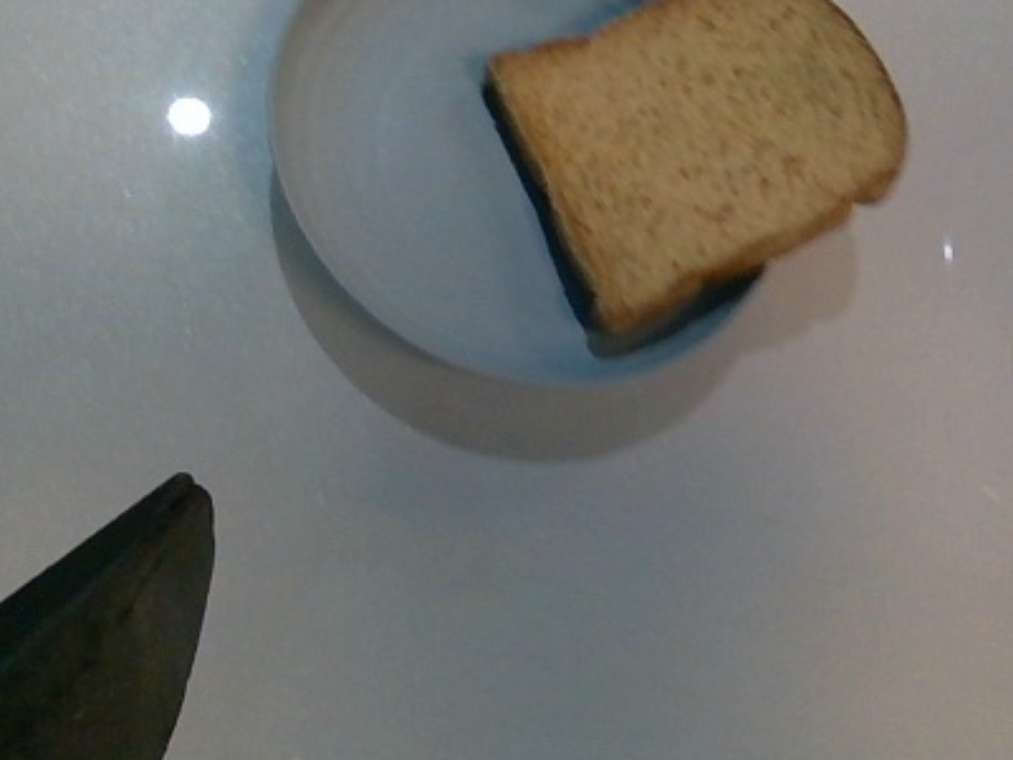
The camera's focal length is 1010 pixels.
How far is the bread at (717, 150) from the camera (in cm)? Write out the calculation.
True size ≈ 10.9 cm
Opposite edges: (651, 0), (767, 260)
Size in pixels = √((767 - 651)² + (260 - 0)²) = 285 px
Distance from the camera = focal length · true size / size in pixels = 1010 · 10.9 / 285 = 38.6 cm
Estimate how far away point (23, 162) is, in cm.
33.9
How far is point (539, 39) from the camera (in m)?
0.401
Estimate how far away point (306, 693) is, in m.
0.310
